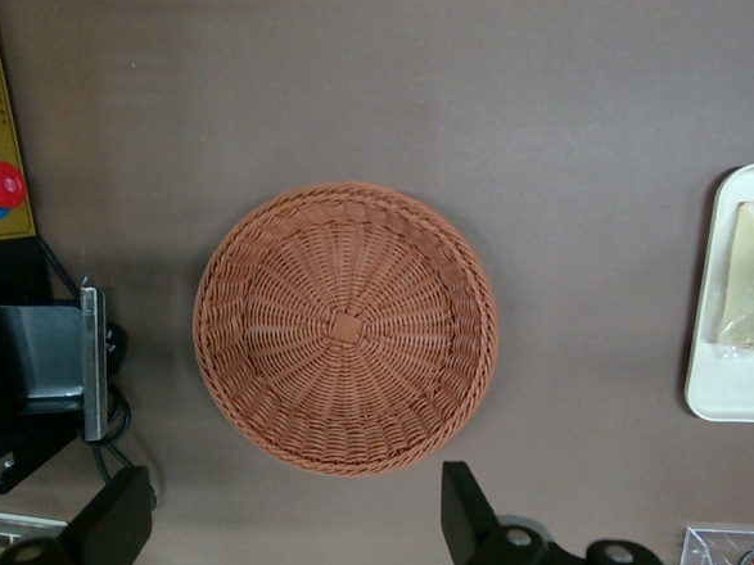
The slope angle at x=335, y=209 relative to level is 59°.
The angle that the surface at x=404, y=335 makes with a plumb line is 85°.
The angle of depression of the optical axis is 79°.
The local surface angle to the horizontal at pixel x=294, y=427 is 50°.
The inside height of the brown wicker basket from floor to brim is 5 cm.
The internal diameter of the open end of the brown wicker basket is 27 cm.
